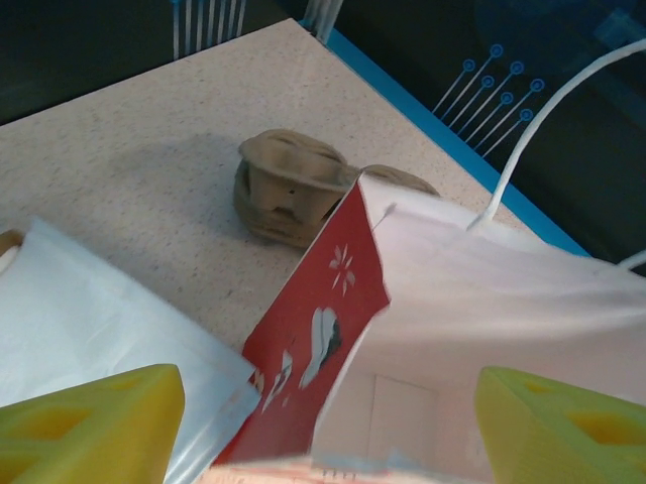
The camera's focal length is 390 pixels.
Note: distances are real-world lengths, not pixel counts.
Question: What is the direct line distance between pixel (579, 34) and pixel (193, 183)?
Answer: around 49.4 cm

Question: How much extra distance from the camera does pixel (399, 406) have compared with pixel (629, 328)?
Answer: around 17.8 cm

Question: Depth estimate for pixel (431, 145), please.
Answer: around 60.2 cm

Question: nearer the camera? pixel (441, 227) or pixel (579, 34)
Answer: pixel (441, 227)

